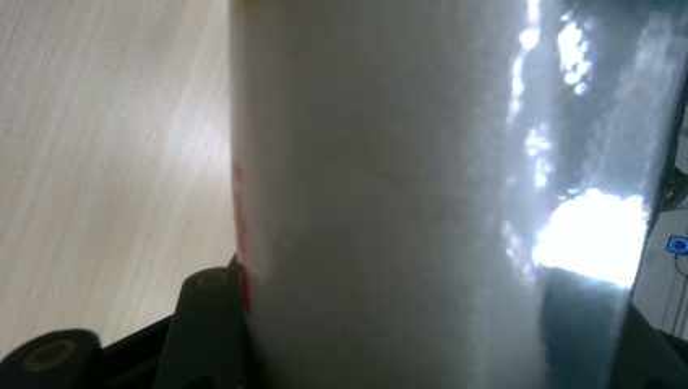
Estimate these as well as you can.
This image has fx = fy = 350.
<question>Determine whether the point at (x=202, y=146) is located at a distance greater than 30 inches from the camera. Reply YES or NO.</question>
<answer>NO</answer>
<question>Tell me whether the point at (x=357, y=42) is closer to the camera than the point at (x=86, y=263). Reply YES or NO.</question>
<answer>YES</answer>
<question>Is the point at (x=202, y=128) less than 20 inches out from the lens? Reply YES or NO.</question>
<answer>YES</answer>
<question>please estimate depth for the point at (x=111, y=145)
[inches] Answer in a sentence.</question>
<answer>Measured from the camera, the point at (x=111, y=145) is 7.4 inches away.</answer>
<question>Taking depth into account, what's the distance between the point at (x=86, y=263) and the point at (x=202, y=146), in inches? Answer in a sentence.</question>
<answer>In the real scene, the point at (x=86, y=263) and the point at (x=202, y=146) are separated by 4.9 inches, point to point.</answer>
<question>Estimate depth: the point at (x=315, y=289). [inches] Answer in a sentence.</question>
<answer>From where the picture was taken, the point at (x=315, y=289) is about 2.4 inches away.</answer>
